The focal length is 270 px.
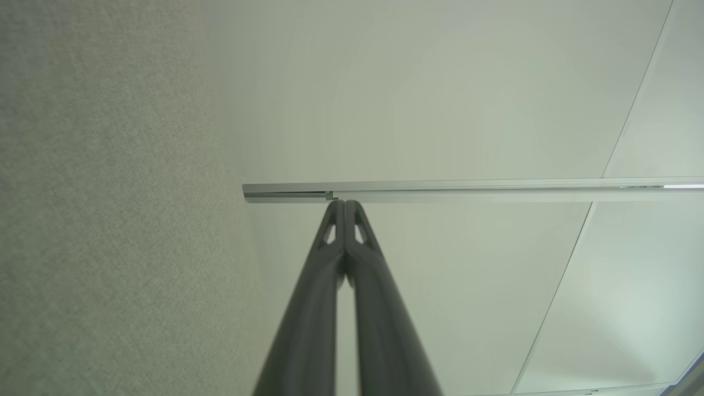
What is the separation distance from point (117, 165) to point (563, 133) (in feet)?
2.743

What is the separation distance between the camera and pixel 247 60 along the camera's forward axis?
0.609m

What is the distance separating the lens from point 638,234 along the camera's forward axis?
2.380ft

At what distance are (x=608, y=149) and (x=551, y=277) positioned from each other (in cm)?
40.4

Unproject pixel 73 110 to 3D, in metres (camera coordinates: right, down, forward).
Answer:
(-0.157, -0.045, 0.145)

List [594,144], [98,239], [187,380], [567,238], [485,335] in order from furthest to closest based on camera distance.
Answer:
[485,335]
[567,238]
[594,144]
[187,380]
[98,239]

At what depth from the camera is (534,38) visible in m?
0.578

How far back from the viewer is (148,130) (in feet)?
0.673

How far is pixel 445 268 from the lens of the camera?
0.795m

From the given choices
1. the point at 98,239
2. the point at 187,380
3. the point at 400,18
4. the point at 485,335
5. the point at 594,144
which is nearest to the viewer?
the point at 98,239

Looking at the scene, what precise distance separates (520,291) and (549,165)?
41.3cm

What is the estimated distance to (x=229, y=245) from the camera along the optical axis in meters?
0.343

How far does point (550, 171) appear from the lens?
0.668 meters

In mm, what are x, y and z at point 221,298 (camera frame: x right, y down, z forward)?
(-152, 128, 313)

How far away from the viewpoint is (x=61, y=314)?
0.136m

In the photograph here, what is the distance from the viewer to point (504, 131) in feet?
2.151

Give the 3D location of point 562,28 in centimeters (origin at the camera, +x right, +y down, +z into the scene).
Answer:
(46.7, -35.6, 56.7)

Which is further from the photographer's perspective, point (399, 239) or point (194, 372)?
point (399, 239)

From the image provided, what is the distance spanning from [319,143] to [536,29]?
55.2cm

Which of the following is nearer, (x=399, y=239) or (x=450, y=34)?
(x=450, y=34)

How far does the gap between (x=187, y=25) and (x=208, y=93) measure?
0.226 feet

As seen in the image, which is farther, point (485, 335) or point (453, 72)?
point (485, 335)

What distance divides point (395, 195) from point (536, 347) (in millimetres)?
805
